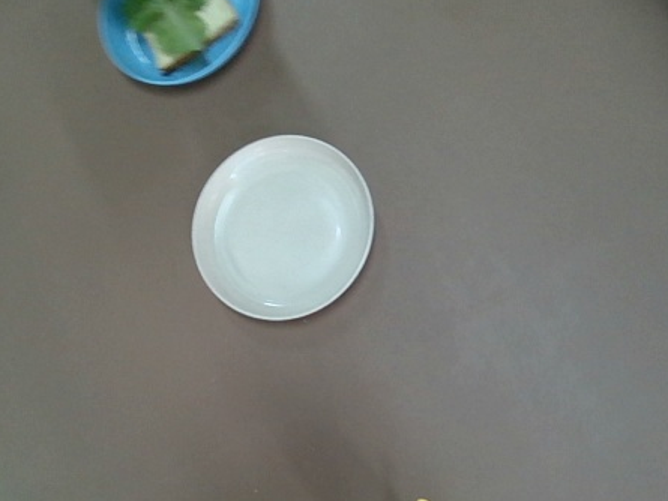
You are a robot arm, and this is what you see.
### Not the length, the width: how wide is the white plate?
A: 0.334 m
B: 0.119 m
C: 0.199 m
C

